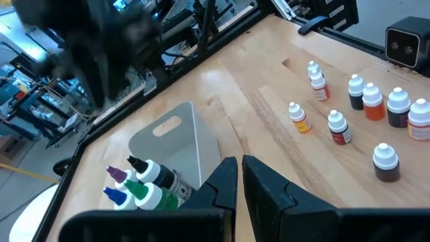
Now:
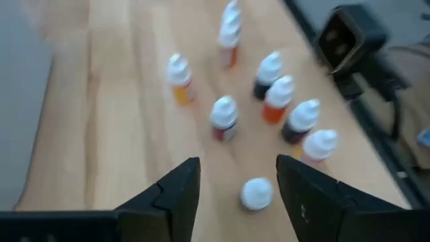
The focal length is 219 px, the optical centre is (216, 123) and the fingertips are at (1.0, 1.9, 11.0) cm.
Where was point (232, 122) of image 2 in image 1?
[344, 125]
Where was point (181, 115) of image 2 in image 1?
[307, 137]
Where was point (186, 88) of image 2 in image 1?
[304, 120]
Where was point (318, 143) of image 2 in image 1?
[417, 111]
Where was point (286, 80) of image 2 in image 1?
[371, 85]
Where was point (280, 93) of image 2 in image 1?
[370, 94]
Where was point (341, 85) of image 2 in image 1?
[429, 72]
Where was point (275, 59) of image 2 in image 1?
[357, 77]
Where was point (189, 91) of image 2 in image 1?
[307, 121]
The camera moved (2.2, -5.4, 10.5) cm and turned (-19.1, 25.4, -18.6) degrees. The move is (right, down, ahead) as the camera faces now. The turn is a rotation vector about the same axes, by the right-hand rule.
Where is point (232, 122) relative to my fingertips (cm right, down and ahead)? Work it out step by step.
In image 1: (344, 125)
Lens distortion: small
Corrected for the turn = (344, 125) rotated by (19.1, -25.4, 18.6) degrees = (242, 77)
Disparity in y = 77 − 122 = -45 px
Pixels from centre = 77 − 123 = -46 px
Depth = (focal length × move down − pixels from centre × move ahead) ÷ disparity = (219 × (-5.4) − (-46) × 10.5) ÷ (-45) = (-1182.6 − (-483)) ÷ (-45) = -699.6 ÷ (-45) = 15.5 cm
Right of the camera = (x − centre x) × depth ÷ focal length = (232 − 216) × 15.5 ÷ 219 = 1.1 cm
Down from the camera = (y − centre y) × depth ÷ focal length = (122 − 123) × 15.5 ÷ 219 = -0.1 cm
Offset = (right, down, depth) − fingertips = (1.1, -0.1, 15.5) − (1.0, 1.9, 11.0) = (0.1, -2.0, 4.5) cm
Between the fingers? no
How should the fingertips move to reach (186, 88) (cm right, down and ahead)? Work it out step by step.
In image 1: (304, 120)
Lens distortion: small
Corrected for the turn = (304, 120) rotated by (19.1, -25.4, 18.6) degrees = (213, 60)
Disparity in y = 60 − 88 = -28 px
Pixels from centre = 60 − 123 = -63 px
Depth = (focal length × move down − pixels from centre × move ahead) ÷ disparity = (219 × (-5.4) − (-63) × 10.5) ÷ (-28) = (-1182.6 − (-661.5)) ÷ (-28) = -521.1 ÷ (-28) = 18.6 cm
Right of the camera = (x − centre x) × depth ÷ focal length = (186 − 216) × 18.6 ÷ 219 = -2.5 cm
Down from the camera = (y − centre y) × depth ÷ focal length = (88 − 123) × 18.6 ÷ 219 = -3.0 cm
Offset = (right, down, depth) − fingertips = (-2.5, -3.0, 18.6) − (1.0, 1.9, 11.0) = (-3.5, -4.9, 7.6) cm
Between the fingers? no
